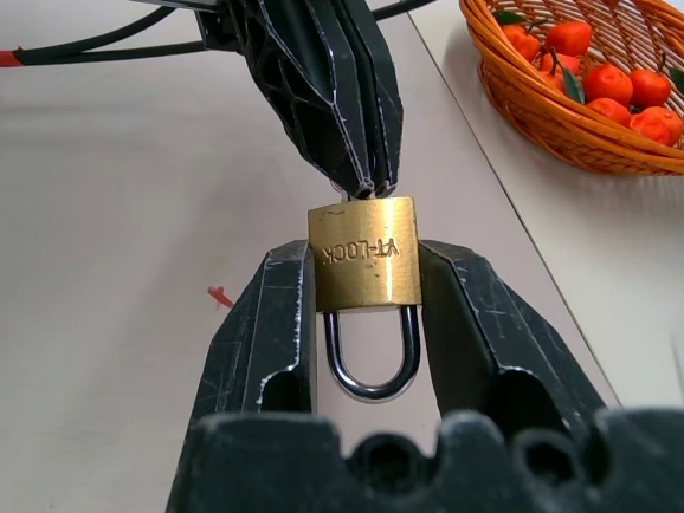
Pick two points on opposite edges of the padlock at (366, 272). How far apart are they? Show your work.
Physical span ≈ 4.3 cm
Opposite edges: (360, 201), (377, 400)
Apparent span = √((377 − 360)² + (400 − 201)²) = 200 px
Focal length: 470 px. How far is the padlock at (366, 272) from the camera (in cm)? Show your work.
Depth = focal length × physical span ÷ apparent span = 470 × 4.3 ÷ 200 = 10.1 cm
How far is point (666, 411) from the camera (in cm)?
6.0
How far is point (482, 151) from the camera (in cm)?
36.8
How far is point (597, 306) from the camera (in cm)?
31.3
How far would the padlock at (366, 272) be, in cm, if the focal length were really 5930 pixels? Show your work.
Depth = focal length × physical span ÷ apparent span = 5930 × 4.3 ÷ 200 = 127.5 cm
